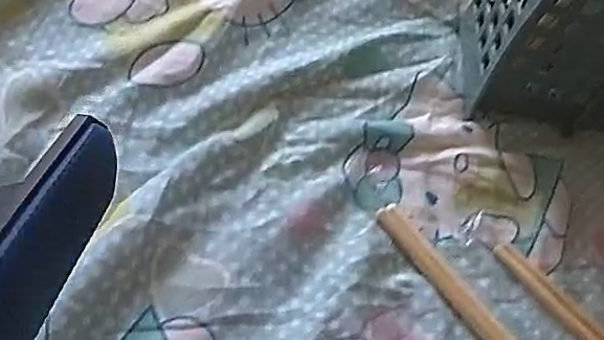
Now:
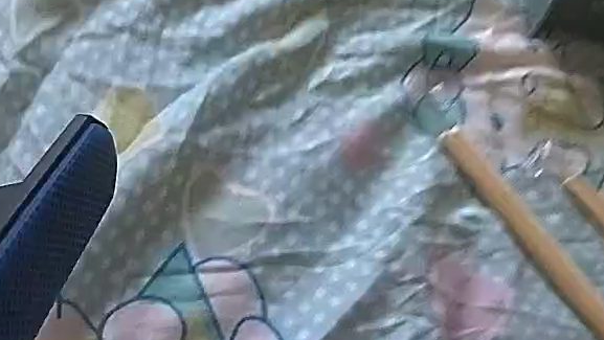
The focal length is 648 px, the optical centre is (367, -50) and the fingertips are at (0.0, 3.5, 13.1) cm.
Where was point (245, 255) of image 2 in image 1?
[204, 315]
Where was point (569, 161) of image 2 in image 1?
[500, 231]
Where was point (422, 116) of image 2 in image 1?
[361, 195]
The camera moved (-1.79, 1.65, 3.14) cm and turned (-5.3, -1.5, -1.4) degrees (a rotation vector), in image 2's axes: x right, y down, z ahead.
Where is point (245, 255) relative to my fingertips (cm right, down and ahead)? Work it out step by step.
Same point in image 1: (204, 315)
Lens distortion: too large to triangulate
Depth by eye: about 17.7 cm
Right of the camera: about -3.7 cm
Down from the camera: about 9.2 cm
Offset = (right, down, depth) - fingertips = (-3.7, 9.2, 17.7) - (0.0, 3.5, 13.1) = (-3.7, 5.7, 4.6) cm
Between the fingers? no
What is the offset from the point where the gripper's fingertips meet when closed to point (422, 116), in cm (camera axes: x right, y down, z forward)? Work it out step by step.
Same point in image 1: (361, 195)
Lens distortion: large, but it has little effect on this depth
Without the rotation = (361, 195) rotated by (5.3, 1.5, 1.4) degrees = (373, 129)
Disparity in x = 373 - 422 = -49 px
Pixels from centre = 373 - 367 = 6 px
Depth = (focal length * move right - pixels from centre * move ahead) / disparity = (648 * (-1.79) - 6 * 3.14) / (-49) = (-1159.92 - 18.84) / (-49) = -1178.76 / (-49) = 24.1 cm
Right of the camera: about 2.1 cm
Down from the camera: about 6.4 cm
Offset = (right, down, depth) - fingertips = (2.1, 6.4, 24.1) - (0.0, 3.5, 13.1) = (2.1, 2.9, 11.0) cm
Between the fingers? no
